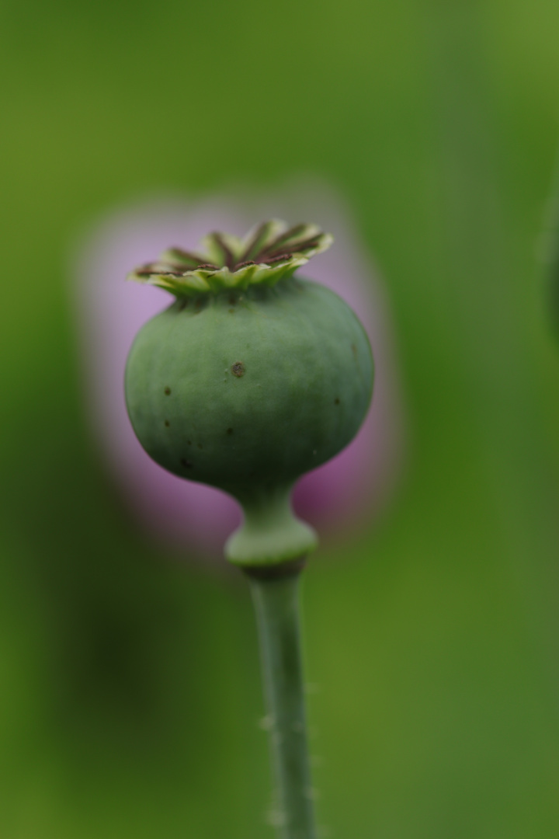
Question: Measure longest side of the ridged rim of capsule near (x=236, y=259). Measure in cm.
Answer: 2.8

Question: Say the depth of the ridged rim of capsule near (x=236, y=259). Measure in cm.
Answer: 21.6

